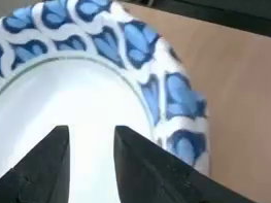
How far does the white patterned bowl at [59, 78] lie from the point of view of this shot? -> 19.5 cm
What is the true 3D distance from the spot at [90, 186] to the white patterned bowl at [59, 78]? -> 6.4 cm
How far into the scene is the spot at [132, 101], counting from the camera? -> 17.5 cm
Give me the depth of the spot at [90, 186]. -> 18.4 cm
Range to the spot at [269, 171]? -> 18.2 cm
Please report the distance between the lens and the spot at [117, 90]. -> 18.2 cm
how far the spot at [132, 101] from the spot at [105, 132] -> 2.6 cm
How far back from the lens is the spot at [60, 103]? -> 19.7 cm
